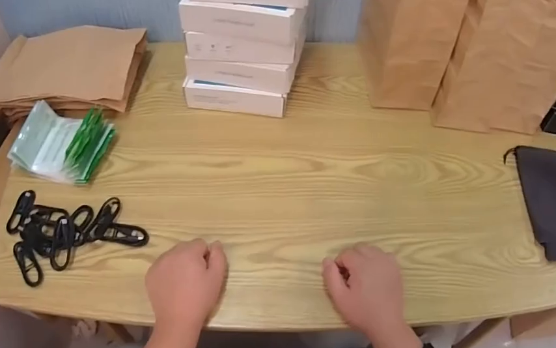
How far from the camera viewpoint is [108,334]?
1.167 metres

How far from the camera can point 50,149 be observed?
0.618m

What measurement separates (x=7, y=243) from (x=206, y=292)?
35.0cm

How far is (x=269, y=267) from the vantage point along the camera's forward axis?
542mm

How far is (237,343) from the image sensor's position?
3.697 feet

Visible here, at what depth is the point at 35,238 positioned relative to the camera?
531 mm

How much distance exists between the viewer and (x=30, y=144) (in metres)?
0.597

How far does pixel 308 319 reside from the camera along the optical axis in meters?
0.505

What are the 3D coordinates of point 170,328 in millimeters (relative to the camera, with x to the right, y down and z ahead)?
(-126, 182, 435)

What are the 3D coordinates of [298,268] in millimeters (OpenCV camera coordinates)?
(29, 130, 539)

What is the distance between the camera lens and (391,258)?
50.9 cm

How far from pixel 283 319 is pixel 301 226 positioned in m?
0.140

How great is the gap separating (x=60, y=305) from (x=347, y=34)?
0.776m

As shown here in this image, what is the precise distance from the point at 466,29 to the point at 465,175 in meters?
0.246

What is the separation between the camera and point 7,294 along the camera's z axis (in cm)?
47.7

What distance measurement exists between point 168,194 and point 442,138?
49.1 cm

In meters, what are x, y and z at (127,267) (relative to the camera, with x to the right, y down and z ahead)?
(-0.213, 0.131, 0.527)
